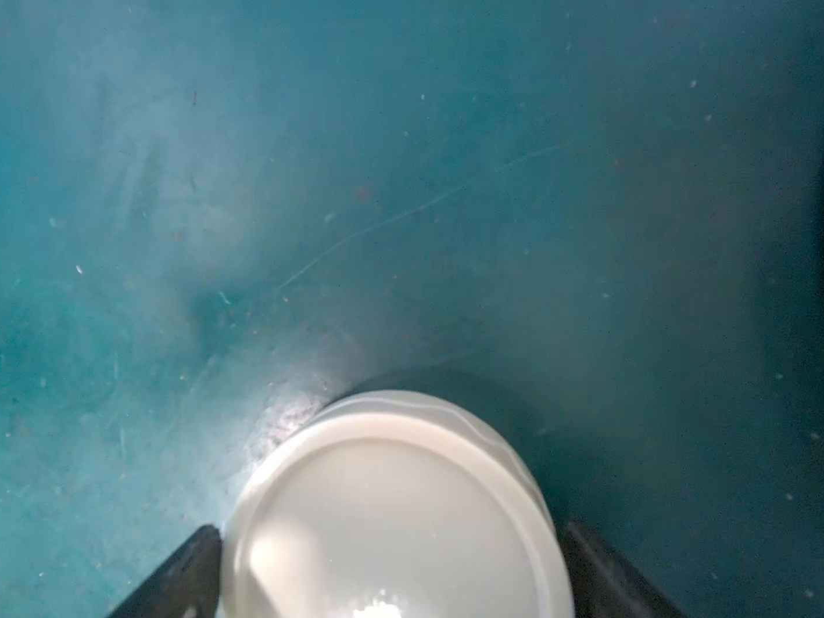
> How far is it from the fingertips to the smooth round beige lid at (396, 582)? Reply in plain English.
The smooth round beige lid at (396, 582) sits 1.1 cm from the gripper's fingertips.
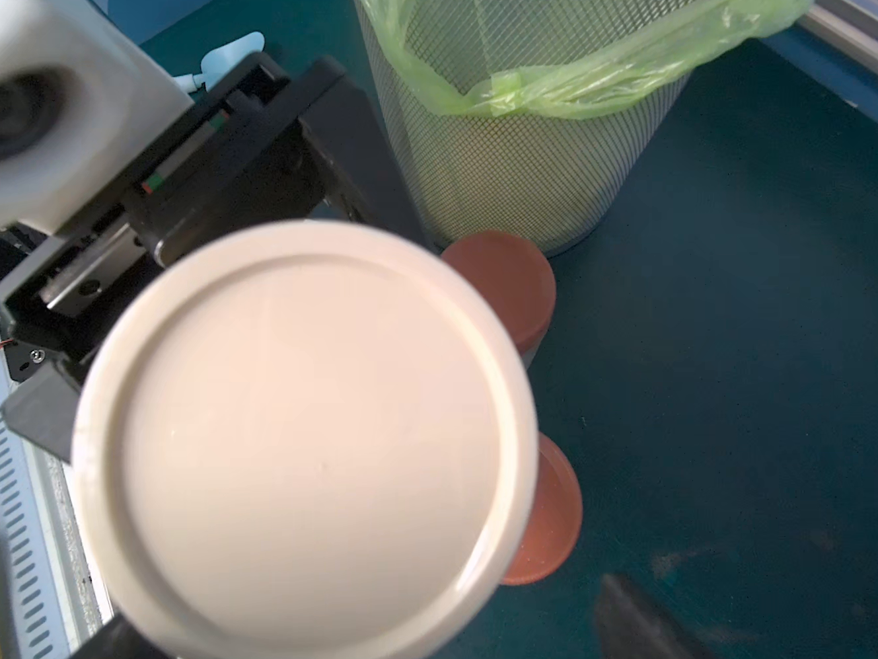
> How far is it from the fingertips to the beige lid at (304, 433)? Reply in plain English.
The beige lid at (304, 433) sits 4.7 cm from the gripper's fingertips.
